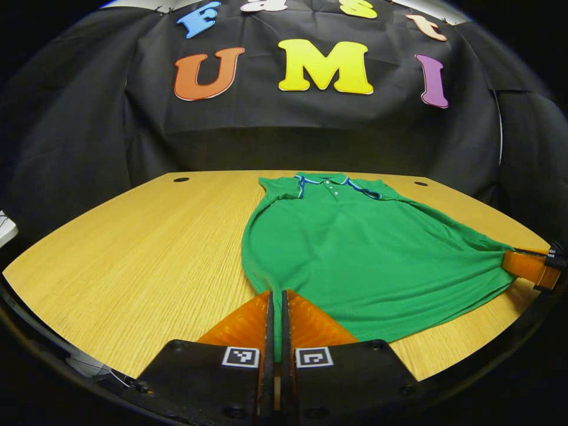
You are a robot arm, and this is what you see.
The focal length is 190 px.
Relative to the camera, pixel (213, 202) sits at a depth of 0.36 m.
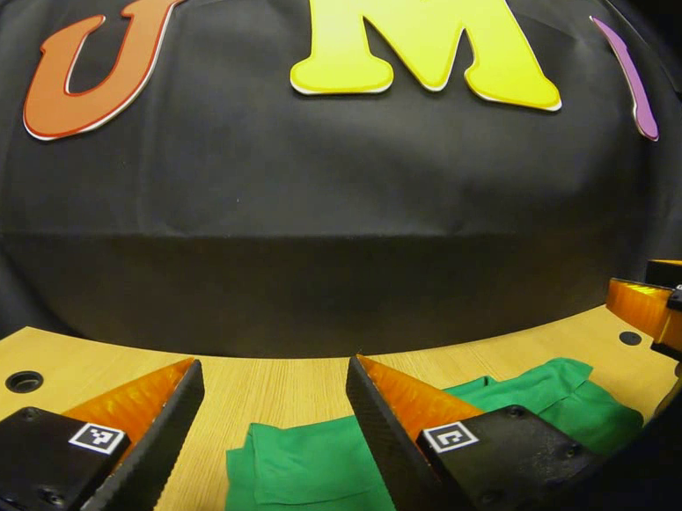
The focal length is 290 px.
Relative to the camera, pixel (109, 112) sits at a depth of 0.19 m.
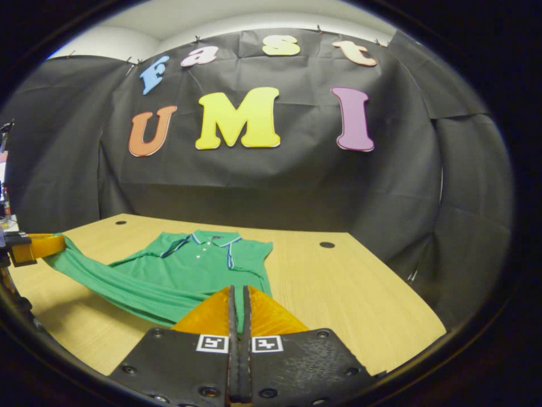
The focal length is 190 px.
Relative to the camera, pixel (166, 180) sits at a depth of 0.67 m.
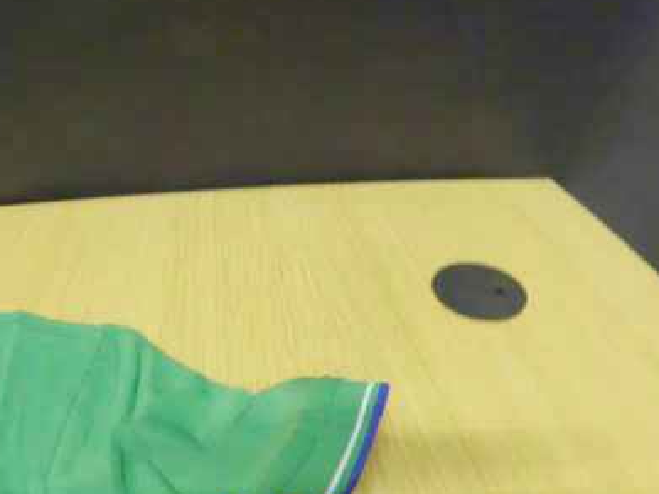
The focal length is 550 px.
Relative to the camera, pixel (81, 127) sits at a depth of 0.30 m.
